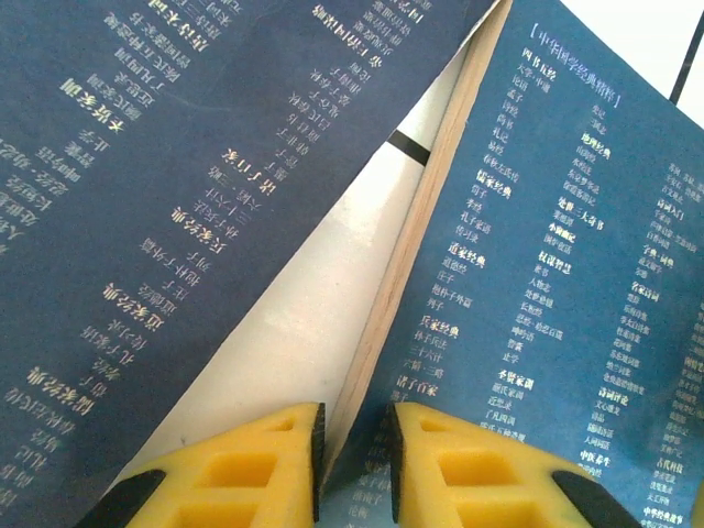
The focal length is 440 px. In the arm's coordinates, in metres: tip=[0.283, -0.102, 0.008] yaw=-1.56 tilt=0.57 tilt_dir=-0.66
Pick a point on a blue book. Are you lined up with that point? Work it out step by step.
Blue book: at (572, 275)
Where the gripper would land: (356, 425)
Error right in the image: about 0.055 m
Error up in the image: about 0.031 m
Image right, in the arm's axes = (cos(yaw), sin(yaw)) = (cos(-1.56), sin(-1.56)) = (0.011, -1.000)
Image up, in the arm's axes = (-sin(yaw), cos(yaw)) = (1.000, 0.011)
Move = error right * image right + error up * image up = 0.055 * (0.011, -1.000) + 0.031 * (1.000, 0.011) = (0.032, -0.055) m
Target = tip + move = (0.283, -0.102) + (0.032, -0.055) = (0.315, -0.157) m
Length of the move = sqrt(0.032^2 + (-0.055)^2) = 0.064 m
Lined up (within 0.02 m)? 0.064 >= 0.02, so no
